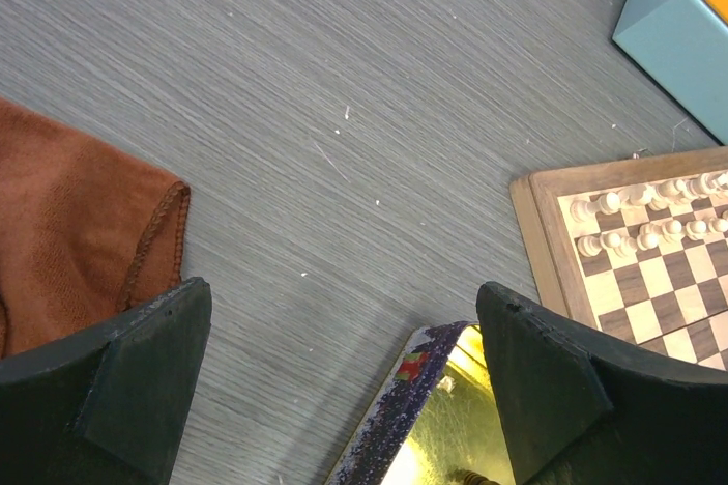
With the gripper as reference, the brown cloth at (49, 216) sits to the left.
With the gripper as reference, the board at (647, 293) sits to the right.
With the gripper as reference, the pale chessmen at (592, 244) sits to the right.
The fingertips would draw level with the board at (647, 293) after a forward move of 11 centimetres.
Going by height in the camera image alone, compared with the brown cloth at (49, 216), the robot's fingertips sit lower.
